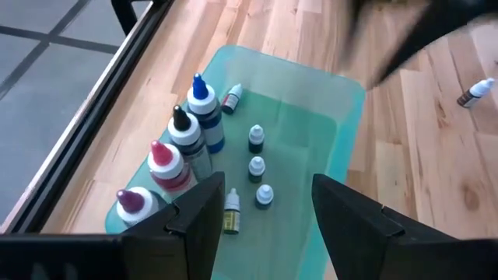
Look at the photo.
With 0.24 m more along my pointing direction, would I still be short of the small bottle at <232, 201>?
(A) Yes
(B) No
B

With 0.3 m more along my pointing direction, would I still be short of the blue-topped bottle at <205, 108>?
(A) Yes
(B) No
B

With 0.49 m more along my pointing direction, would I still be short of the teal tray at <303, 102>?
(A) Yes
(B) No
B

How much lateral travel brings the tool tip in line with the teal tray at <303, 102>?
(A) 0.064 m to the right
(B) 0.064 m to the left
A

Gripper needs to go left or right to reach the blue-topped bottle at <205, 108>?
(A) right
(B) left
B

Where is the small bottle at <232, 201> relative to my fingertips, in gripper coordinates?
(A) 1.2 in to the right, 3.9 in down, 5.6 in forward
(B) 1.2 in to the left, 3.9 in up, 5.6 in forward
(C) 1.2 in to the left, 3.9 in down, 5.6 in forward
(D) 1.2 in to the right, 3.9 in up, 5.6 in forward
C

